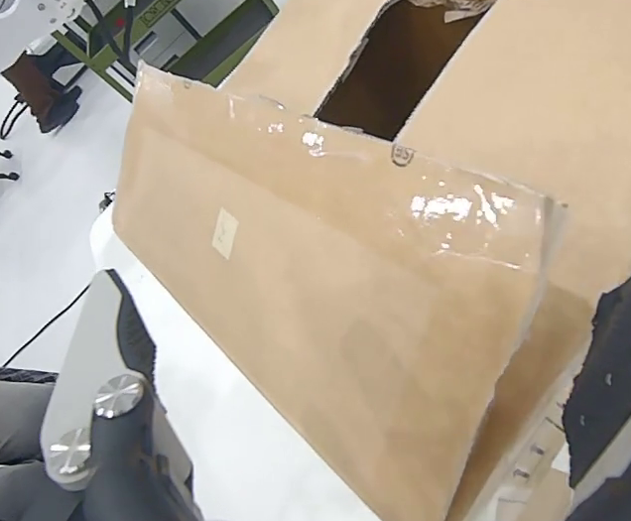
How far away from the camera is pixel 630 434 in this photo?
66 mm

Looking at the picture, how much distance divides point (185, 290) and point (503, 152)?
18.9 centimetres

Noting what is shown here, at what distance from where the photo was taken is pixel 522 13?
0.626 ft

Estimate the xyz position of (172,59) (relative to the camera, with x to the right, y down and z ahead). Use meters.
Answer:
(-0.610, -0.842, 2.015)

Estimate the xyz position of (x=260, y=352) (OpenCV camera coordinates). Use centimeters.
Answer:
(-2.7, 4.3, 22.6)

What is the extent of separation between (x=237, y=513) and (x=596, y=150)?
378mm

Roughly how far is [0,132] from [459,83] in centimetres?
380.3

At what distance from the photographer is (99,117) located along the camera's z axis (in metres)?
2.579

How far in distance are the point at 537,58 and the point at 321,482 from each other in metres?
0.323

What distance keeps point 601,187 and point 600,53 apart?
2.13 inches

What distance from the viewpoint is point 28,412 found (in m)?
0.880

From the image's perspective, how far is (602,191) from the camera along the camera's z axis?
152 millimetres

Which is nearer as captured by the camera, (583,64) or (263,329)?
(583,64)

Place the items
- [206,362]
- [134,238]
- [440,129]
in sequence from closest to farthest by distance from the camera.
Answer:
[440,129] < [134,238] < [206,362]

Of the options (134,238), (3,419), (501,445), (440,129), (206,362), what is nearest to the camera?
(501,445)

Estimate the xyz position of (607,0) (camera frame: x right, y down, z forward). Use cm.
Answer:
(11.1, -10.1, 16.3)

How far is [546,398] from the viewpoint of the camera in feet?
0.494

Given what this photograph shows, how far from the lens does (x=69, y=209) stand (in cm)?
222.7

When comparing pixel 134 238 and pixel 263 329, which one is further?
pixel 134 238

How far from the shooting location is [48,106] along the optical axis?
2724 millimetres

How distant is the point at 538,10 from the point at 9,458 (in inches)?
40.82

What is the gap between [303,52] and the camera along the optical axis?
31.8cm
